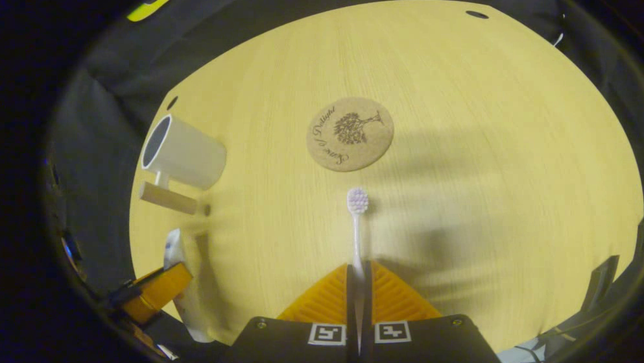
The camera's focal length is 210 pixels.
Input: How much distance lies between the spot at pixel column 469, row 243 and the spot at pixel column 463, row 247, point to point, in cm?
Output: Just about 0.7 centimetres.
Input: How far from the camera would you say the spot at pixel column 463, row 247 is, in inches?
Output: It's roughly 5.4 inches from the lens.
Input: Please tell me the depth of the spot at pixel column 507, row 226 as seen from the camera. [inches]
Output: Depth: 4.9 inches.
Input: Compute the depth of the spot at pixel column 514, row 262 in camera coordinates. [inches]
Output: 4.3 inches, roughly.
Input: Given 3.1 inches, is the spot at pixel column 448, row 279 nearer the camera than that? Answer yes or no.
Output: No
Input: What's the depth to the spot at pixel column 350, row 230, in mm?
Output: Roughly 181 millimetres from the viewpoint.
